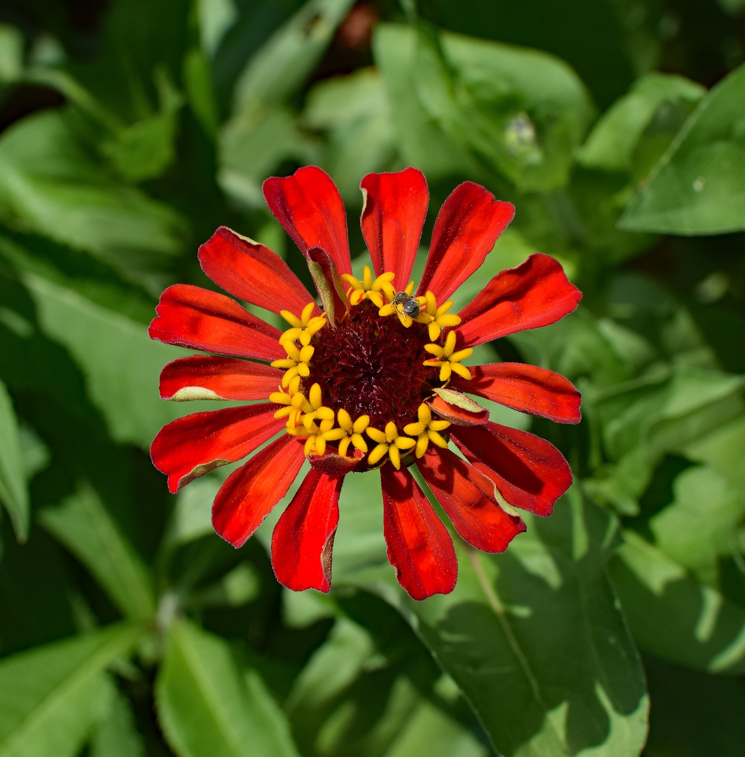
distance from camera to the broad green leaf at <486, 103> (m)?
0.238 m.

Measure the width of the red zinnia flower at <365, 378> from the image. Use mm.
60 mm.

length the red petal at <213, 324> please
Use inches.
0.8 in.

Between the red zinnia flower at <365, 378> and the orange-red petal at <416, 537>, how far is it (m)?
0.024 m.

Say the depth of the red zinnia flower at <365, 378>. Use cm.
18.1 cm.

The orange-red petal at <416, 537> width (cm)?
0.8 cm.

